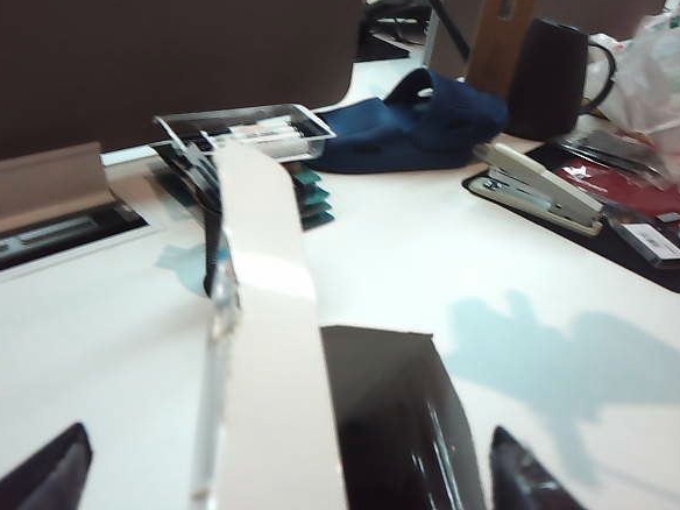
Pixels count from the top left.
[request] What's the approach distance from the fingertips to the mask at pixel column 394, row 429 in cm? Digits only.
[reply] 7.5
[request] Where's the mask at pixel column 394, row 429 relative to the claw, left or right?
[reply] right
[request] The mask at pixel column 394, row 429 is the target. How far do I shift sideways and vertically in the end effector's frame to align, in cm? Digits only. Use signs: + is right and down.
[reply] (3.0, 8.3)
